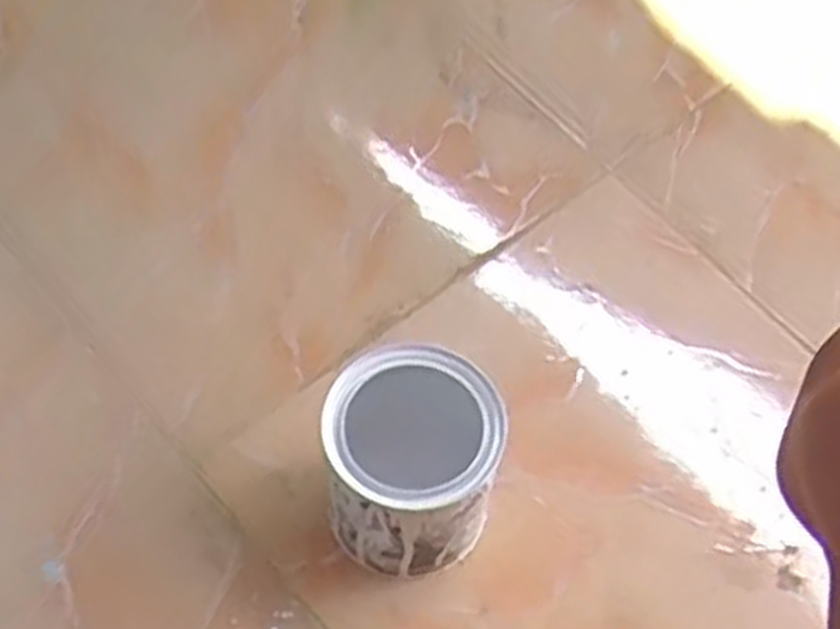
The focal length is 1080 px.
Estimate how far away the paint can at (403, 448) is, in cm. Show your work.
Opposite edges: (410, 345), (410, 577)
True size ~ 14.6 cm
Size in the image = 577 - 345 = 232 px
Distance = focal length * true size / size in the image = 1080 * 14.6 / 232 = 68.0 cm
